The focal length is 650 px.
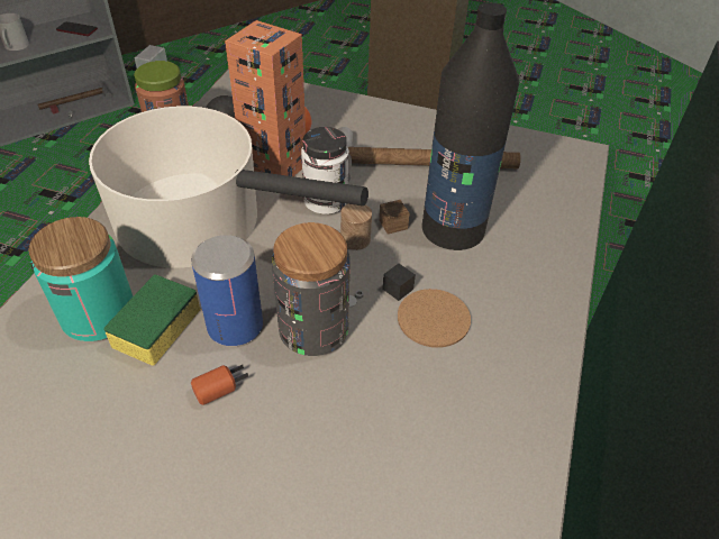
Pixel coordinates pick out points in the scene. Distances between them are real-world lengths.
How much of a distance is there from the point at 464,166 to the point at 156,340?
40.7cm

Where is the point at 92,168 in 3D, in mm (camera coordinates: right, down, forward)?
(-324, -122, 788)

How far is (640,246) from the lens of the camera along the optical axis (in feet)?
3.43

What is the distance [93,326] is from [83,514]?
8.16 inches

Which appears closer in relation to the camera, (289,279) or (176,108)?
(289,279)

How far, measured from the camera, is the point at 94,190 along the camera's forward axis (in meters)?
2.37

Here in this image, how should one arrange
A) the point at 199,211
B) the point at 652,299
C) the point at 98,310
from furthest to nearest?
the point at 652,299 > the point at 199,211 > the point at 98,310

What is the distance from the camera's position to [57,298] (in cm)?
69.2

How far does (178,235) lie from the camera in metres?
0.79

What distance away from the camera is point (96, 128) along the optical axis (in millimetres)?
2631

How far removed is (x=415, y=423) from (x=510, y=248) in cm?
30.5

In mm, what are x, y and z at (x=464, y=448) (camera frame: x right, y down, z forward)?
(109, 185, 670)

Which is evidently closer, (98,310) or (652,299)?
(98,310)

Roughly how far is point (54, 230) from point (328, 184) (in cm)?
30.2

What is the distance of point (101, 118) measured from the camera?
8.796 feet

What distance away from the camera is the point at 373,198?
94.2 cm

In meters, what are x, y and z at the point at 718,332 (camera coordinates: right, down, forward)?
(0.332, 0.059, 0.600)

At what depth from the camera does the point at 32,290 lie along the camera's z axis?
803mm

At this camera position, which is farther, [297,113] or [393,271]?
[297,113]

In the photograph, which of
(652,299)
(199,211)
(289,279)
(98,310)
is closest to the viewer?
(289,279)

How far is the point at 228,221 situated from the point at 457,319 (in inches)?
12.24

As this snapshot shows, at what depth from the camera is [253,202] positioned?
866mm

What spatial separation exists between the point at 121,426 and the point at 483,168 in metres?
0.50
